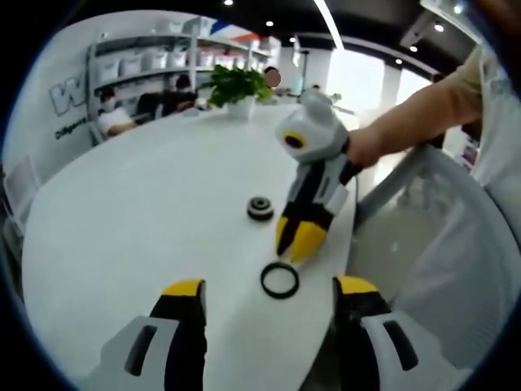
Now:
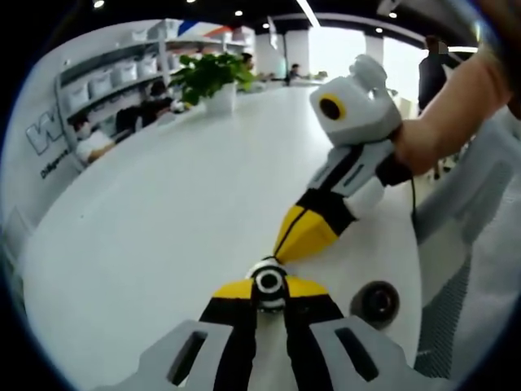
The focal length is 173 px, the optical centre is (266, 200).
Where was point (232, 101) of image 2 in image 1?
[250, 109]
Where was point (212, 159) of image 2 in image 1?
[232, 150]
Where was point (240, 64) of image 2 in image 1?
[262, 81]
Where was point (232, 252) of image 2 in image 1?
[241, 196]
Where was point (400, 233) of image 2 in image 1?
[343, 207]
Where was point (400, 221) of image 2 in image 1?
[346, 202]
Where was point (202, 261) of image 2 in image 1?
[223, 197]
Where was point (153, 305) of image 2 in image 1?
[188, 215]
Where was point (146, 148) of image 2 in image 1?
[175, 133]
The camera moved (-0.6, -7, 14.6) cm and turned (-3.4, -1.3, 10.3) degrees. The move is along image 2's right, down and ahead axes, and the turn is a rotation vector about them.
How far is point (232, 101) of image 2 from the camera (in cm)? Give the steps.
In image 1: (250, 109)
Lens distortion: too large to triangulate
Depth ≈ 64.9 cm
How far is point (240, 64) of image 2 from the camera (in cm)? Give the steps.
In image 1: (262, 81)
Lens distortion: too large to triangulate
Depth ≈ 53.0 cm
